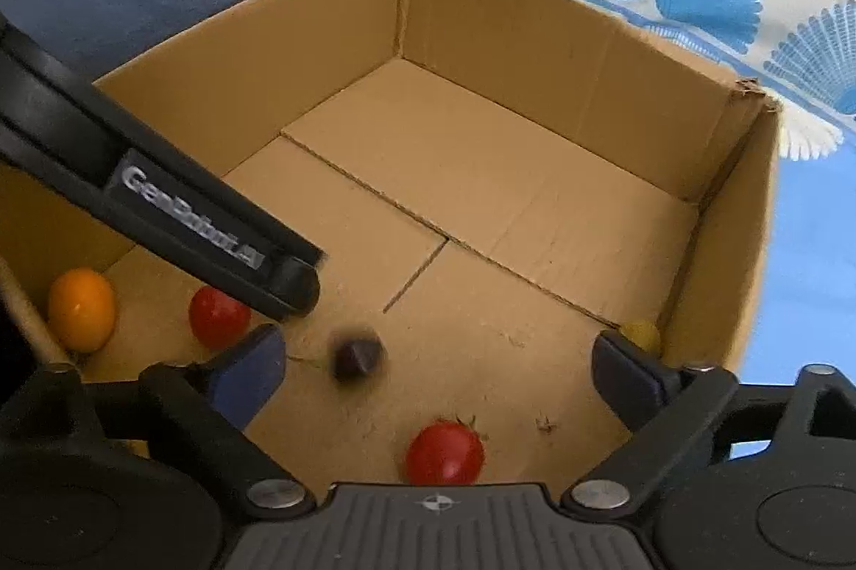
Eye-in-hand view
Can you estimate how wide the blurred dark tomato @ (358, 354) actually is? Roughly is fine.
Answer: 3 centimeters
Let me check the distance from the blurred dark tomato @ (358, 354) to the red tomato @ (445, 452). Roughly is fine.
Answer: 7 centimeters
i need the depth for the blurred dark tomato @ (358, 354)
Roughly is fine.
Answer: 25 centimeters
